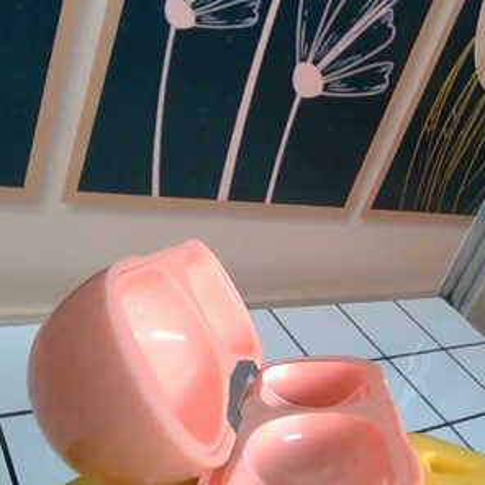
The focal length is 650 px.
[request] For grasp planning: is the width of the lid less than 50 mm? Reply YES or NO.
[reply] YES
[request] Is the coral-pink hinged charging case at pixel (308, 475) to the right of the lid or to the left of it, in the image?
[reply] right
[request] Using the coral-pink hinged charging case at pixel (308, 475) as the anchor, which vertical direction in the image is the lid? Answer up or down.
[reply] up
